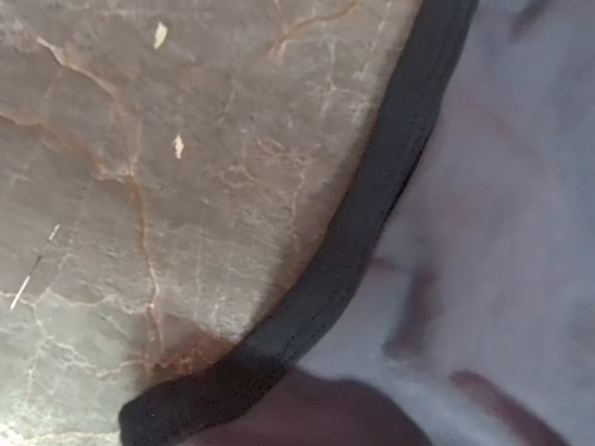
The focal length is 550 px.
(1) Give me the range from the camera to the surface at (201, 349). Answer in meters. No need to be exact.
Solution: 0.16 meters
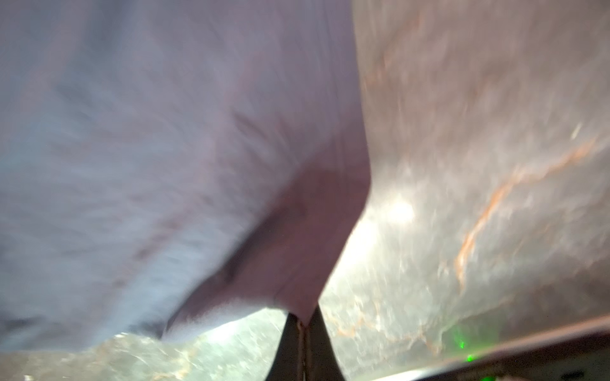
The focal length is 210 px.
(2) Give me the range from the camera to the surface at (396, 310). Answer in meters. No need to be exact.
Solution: 0.18 meters
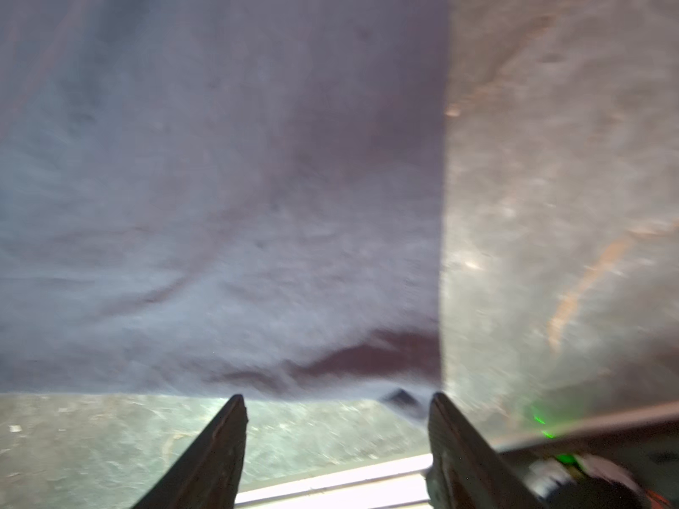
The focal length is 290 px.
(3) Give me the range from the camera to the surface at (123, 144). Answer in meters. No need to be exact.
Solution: 0.18 meters
